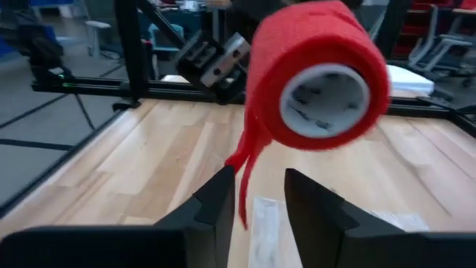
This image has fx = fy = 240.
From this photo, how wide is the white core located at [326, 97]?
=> Edge to edge, the white core located at [326, 97] spans 3.0 centimeters.
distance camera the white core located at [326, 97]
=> The distance from the camera to the white core located at [326, 97] is 8.5 centimeters.
